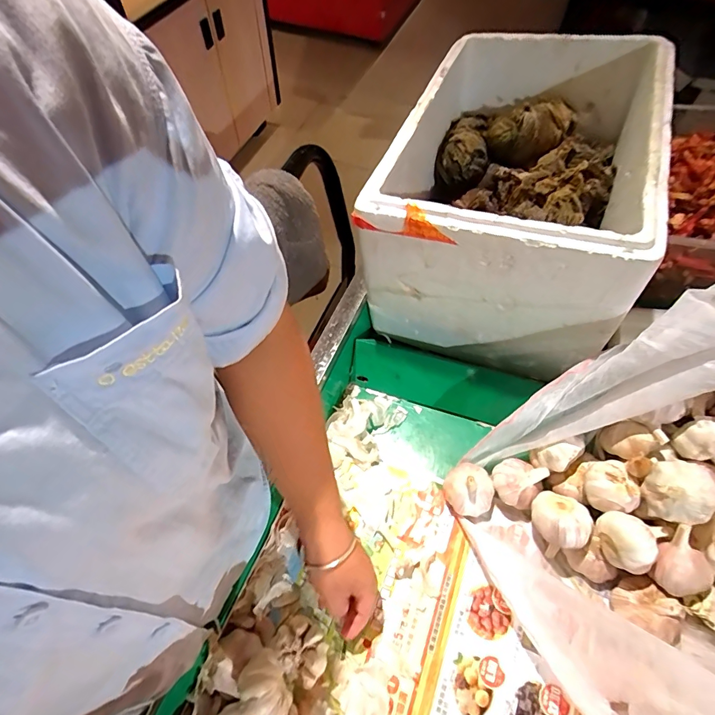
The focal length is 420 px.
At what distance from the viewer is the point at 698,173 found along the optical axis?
527mm

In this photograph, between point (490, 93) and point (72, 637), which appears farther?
point (490, 93)

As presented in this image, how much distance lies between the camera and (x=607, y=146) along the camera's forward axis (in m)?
0.64

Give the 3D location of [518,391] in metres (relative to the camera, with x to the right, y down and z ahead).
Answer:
(0.198, 0.042, 0.510)

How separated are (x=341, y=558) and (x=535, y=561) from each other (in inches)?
8.28

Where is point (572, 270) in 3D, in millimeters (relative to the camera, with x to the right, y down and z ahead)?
(201, -81, 387)

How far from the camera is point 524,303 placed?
449 mm

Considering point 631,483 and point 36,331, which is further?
point 631,483

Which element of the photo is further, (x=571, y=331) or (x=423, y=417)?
(x=423, y=417)

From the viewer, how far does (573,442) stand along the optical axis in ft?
1.46

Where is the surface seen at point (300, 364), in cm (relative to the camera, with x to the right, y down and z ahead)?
(-4.8, 0.6, 34.8)

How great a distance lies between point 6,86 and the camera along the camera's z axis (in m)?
0.13

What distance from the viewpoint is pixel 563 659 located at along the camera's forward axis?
1.221 ft

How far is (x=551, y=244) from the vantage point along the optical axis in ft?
1.25

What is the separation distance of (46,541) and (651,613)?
47.5cm

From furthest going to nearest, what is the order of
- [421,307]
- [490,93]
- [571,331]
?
1. [490,93]
2. [421,307]
3. [571,331]

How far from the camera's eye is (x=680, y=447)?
41.5 cm

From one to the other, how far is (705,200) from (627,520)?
1.355ft

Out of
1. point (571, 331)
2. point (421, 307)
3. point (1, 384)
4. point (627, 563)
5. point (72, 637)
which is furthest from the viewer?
point (421, 307)

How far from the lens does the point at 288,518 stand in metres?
0.49

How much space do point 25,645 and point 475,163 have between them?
654mm

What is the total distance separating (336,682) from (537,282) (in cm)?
44.4

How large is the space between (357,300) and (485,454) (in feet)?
0.84
